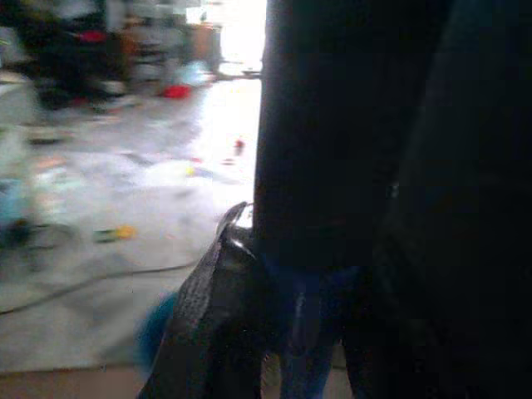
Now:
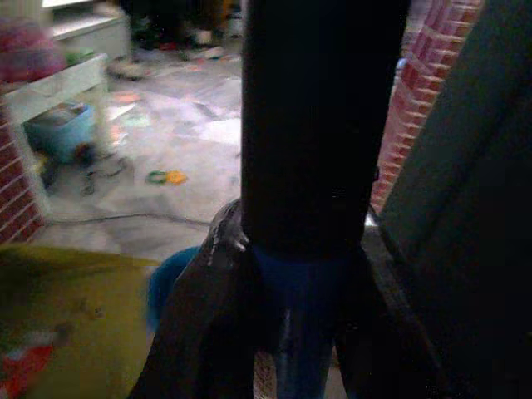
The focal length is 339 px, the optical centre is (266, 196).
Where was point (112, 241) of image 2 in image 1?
[75, 313]
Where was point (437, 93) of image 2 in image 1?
hidden
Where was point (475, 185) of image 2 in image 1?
[404, 180]
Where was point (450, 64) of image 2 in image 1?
hidden
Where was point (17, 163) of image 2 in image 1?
out of view
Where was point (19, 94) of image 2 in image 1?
out of view
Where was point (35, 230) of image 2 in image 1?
out of view
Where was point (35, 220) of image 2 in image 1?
out of view
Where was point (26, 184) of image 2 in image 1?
out of view
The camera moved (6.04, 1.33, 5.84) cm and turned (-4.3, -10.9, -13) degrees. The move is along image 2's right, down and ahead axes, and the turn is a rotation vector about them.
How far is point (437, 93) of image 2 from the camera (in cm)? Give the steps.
In image 1: hidden, so can't triangulate
Depth by eye: about 48.4 cm
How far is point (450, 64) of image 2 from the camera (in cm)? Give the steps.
In image 1: hidden, so can't triangulate
Depth by eye: about 45.9 cm
